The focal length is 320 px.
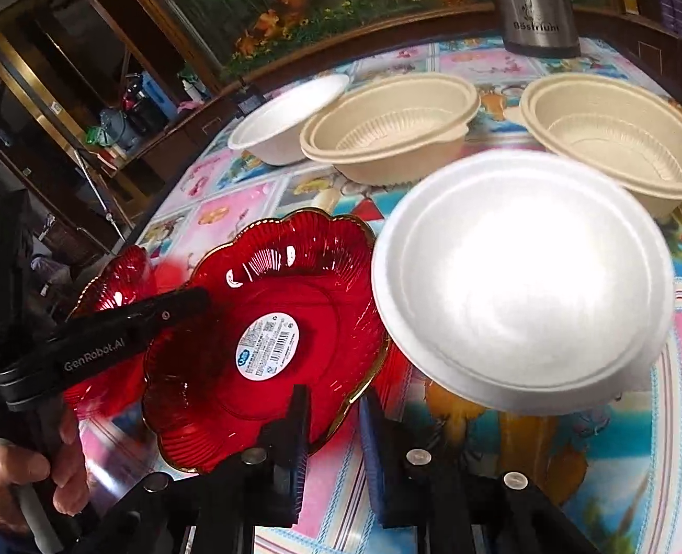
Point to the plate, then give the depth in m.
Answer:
[319,319], 0.175 m

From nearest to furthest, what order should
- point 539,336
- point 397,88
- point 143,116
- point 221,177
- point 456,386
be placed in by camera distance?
point 456,386
point 539,336
point 397,88
point 221,177
point 143,116

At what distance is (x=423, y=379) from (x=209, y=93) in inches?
65.44

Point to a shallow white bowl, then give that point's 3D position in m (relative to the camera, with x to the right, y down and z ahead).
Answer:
[517, 273], at (0.089, -0.004, 0.145)

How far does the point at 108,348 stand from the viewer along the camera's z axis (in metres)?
0.112

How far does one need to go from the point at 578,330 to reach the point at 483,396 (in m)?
0.073

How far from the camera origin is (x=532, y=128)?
152 millimetres

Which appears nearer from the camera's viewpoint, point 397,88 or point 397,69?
point 397,88

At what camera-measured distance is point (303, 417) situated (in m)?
0.094

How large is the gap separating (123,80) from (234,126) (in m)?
1.680

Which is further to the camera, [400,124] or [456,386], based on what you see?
[400,124]

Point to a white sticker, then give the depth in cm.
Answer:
(268, 347), 17.4 cm

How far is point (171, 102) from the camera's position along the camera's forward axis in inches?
53.20

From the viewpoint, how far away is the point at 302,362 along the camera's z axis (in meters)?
0.162

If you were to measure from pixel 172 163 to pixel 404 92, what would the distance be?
5.429 feet

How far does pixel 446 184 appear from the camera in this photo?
15.2cm

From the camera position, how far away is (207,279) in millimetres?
206

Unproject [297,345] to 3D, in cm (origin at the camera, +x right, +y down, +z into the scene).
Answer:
(-2.4, 3.7, 16.9)

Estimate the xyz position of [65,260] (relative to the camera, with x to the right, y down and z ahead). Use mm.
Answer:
(-3652, -348, 3116)

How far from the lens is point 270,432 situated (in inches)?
3.38
